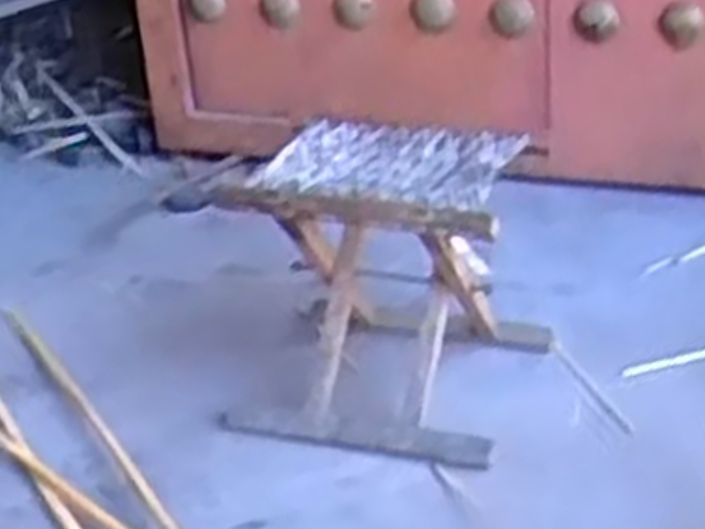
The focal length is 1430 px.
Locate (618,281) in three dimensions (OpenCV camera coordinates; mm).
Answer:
(352, 22, 1884)

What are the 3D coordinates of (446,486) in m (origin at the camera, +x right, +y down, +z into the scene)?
(0.096, 0.228, 1.456)

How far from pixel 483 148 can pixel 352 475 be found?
38.2cm

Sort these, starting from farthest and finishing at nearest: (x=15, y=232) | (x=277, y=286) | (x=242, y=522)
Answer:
(x=15, y=232), (x=277, y=286), (x=242, y=522)

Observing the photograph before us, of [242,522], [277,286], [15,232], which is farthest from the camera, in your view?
[15,232]

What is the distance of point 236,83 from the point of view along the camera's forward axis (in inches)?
85.67

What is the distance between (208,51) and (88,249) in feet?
1.24

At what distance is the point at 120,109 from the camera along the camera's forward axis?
2.35 m

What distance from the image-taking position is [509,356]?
5.401ft

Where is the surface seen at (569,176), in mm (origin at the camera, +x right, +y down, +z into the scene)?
(313, -127, 2059)

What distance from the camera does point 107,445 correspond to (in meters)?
1.57

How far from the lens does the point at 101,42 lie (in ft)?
8.02

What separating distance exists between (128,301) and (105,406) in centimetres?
19.7

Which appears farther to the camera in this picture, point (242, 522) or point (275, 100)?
point (275, 100)

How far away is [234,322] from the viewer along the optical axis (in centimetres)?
178.1

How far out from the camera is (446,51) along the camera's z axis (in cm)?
206.6

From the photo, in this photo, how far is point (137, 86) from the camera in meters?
2.35

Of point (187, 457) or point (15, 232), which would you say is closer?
point (187, 457)

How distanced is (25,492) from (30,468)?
0.04m

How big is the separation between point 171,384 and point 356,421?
280 mm

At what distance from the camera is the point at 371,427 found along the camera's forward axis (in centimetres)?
152.6

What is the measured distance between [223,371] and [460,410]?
0.32 metres

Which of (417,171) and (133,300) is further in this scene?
(133,300)
